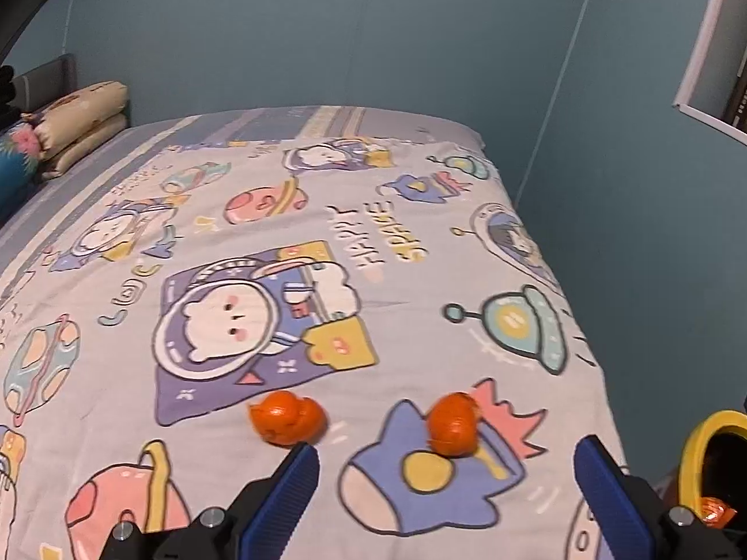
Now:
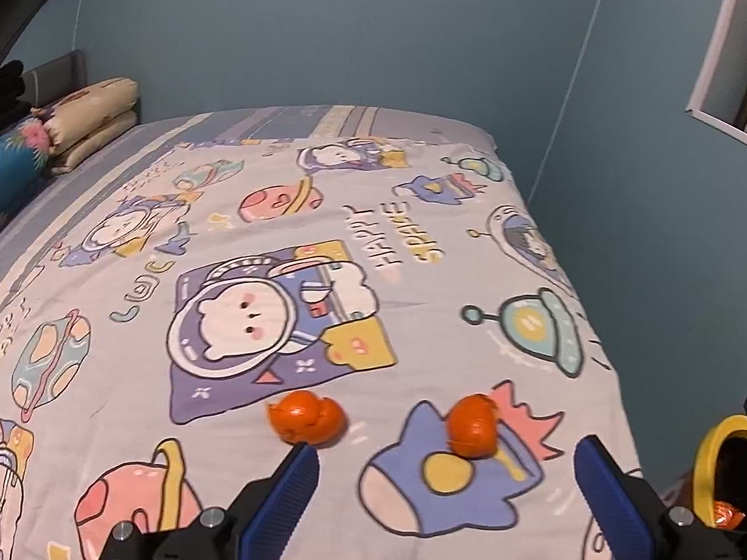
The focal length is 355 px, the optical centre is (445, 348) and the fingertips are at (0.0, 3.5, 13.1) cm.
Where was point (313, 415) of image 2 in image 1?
[293, 415]
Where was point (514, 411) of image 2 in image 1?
[495, 408]
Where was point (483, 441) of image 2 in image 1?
[462, 440]
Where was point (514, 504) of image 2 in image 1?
[495, 503]
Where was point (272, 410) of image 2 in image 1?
[253, 411]
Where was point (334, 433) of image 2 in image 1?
[314, 433]
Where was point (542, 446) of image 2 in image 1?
[524, 444]
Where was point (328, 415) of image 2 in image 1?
[308, 415]
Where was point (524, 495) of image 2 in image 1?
[505, 493]
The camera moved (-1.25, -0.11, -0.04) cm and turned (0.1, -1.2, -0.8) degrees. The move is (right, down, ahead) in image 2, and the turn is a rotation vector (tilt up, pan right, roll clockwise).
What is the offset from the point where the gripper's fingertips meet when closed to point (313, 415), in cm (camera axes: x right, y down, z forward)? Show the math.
In image 1: (293, 415)
Lens distortion: too large to triangulate
Estimated depth ≈ 27.6 cm
Right of the camera ≈ -10.9 cm
Down from the camera ≈ 5.6 cm
From the fingertips = (right, down, depth) - fingertips = (-10.9, 5.6, 27.6) - (0.0, 3.5, 13.1) = (-10.9, 2.1, 14.5) cm
Would the fingertips close on that exact spot? no
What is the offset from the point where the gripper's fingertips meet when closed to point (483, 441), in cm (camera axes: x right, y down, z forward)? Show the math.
In image 1: (462, 440)
Lens distortion: small
With the camera's turn undone = (462, 440) rotated by (-0.1, 1.2, 0.8) degrees = (468, 441)
Disparity in x = 468 - 483 = -15 px
Pixels from centre = 468 - 445 = 23 px
Depth = (focal length * move right - pixels from centre * move ahead) / disparity = (355 * (-1.25) - 23 * (-0.04)) / (-15) = (-443.75 - (-0.92)) / (-15) = -442.83 / (-15) = 29.5 cm
Right of the camera ≈ 3.2 cm
Down from the camera ≈ 7.9 cm
From the fingertips = (right, down, depth) - fingertips = (3.2, 7.9, 29.5) - (0.0, 3.5, 13.1) = (3.2, 4.4, 16.4) cm
Would the fingertips close on that exact spot? no
